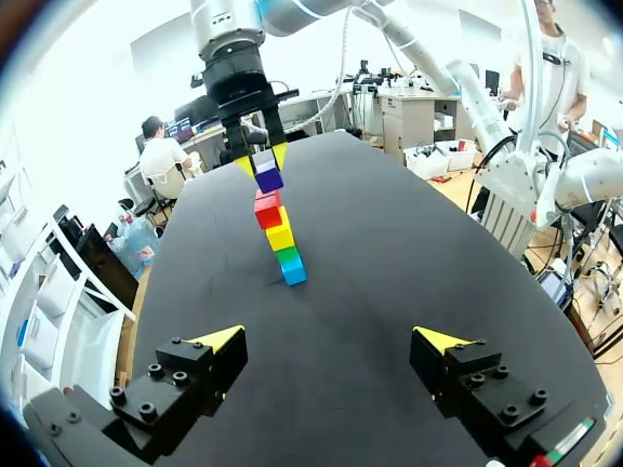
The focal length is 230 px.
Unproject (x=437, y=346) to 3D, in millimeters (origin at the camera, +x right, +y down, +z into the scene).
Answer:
(55, 50, 81)

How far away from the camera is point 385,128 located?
2.128m

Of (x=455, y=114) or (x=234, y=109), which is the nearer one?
(x=234, y=109)

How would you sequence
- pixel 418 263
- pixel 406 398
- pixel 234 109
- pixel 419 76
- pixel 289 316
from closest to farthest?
pixel 406 398, pixel 234 109, pixel 289 316, pixel 418 263, pixel 419 76

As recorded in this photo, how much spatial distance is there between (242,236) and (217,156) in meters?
2.970

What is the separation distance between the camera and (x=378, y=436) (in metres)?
0.159

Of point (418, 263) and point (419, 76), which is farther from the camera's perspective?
point (419, 76)

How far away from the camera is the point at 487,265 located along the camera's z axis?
0.281 m

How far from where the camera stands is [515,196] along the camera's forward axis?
1.444 ft

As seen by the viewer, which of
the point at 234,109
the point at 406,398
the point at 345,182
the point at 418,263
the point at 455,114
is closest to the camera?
the point at 406,398

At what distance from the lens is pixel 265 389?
224 mm

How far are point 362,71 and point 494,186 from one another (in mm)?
2202

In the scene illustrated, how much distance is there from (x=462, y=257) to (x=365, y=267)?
16.3 cm

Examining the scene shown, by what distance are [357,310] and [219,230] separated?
360mm

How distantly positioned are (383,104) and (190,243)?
221.8cm

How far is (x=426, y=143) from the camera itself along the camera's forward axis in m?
1.989

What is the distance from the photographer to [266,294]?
0.333 m

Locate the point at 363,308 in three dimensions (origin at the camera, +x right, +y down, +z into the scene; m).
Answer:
(0.069, 0.099, 0.283)

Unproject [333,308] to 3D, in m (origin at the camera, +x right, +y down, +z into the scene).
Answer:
(0.029, 0.101, 0.293)

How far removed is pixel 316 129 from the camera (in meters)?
2.922

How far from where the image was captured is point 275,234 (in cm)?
29.6

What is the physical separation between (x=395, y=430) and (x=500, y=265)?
29.4 centimetres

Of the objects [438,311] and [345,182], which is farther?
[345,182]
